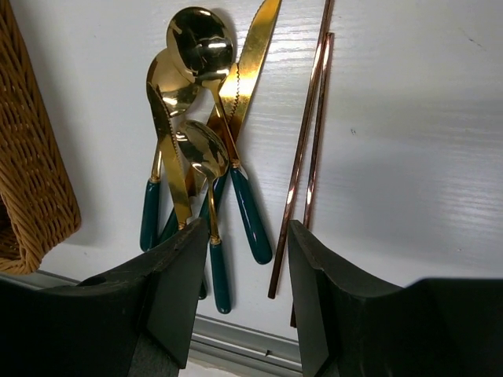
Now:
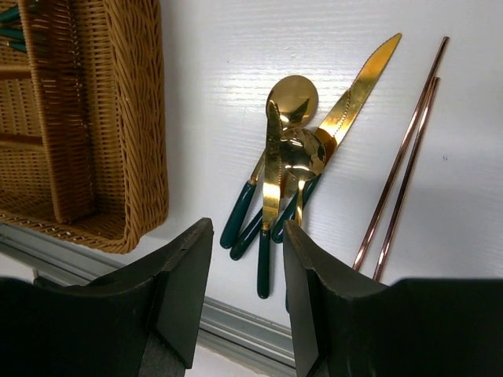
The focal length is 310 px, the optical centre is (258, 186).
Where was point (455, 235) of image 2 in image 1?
[374, 215]
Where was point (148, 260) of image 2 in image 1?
on the gripper
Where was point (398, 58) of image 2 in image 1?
[284, 12]
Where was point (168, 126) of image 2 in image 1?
[53, 122]
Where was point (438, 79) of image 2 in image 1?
[331, 35]
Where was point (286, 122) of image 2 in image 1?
[173, 104]
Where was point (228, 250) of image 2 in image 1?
hidden
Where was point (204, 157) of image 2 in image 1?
[100, 153]
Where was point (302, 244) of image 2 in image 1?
on the gripper
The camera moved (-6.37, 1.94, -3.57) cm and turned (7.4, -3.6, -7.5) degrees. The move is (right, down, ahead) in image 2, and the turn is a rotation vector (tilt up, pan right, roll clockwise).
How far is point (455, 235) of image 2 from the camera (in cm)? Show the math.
In image 1: (374, 215)
Lens distortion: small
Without the rotation = (374, 215) rotated by (-7.4, 3.6, 7.5) degrees = (392, 274)
Disparity in x = 392 - 455 = -63 px
Pixels from centre = 392 - 258 = 134 px
Depth = (focal length * move right - pixels from centre * move ahead) / disparity = (310 * (-6.37) - 134 * (-3.57)) / (-63) = (-1974.7 - (-478.38)) / (-63) = -1496.32 / (-63) = 23.8 cm
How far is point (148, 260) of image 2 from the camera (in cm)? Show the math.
In image 1: it moves with the camera, so can't triangulate
Depth by eye ≈ 9.3 cm
